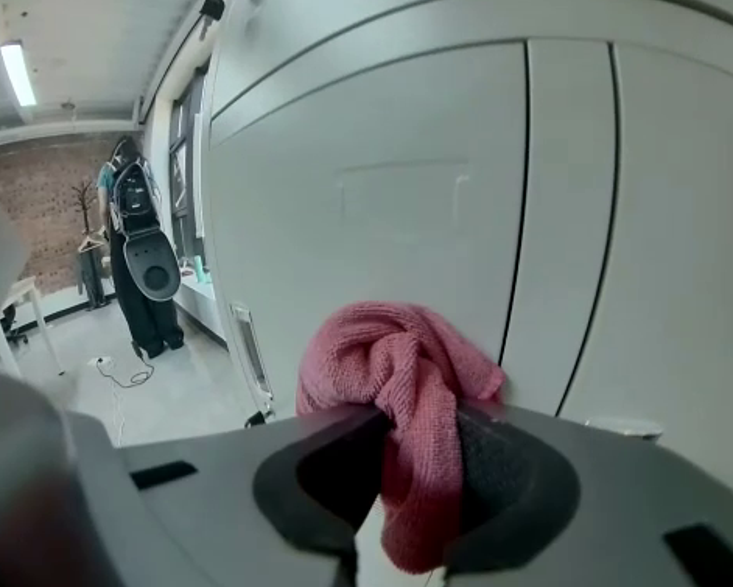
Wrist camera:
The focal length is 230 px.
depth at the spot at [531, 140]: 2 inches
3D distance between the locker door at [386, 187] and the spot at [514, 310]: 3 inches
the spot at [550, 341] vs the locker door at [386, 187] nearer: the spot at [550, 341]
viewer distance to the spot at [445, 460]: 3 inches
